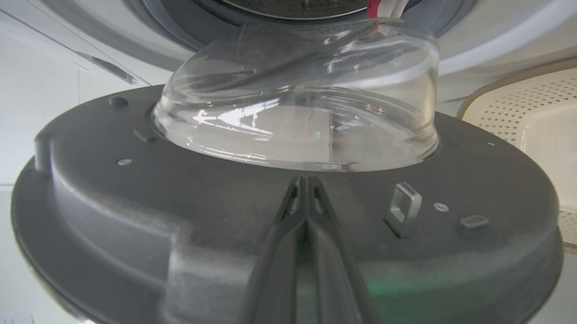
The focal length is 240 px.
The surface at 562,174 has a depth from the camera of 36.3 centimeters.
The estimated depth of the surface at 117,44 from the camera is 31.4 centimeters.
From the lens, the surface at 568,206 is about 35.6 centimeters away.
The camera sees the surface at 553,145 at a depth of 35.8 centimeters.
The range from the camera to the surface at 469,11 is 25.5 centimeters.
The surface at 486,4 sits 23.5 centimeters from the camera.
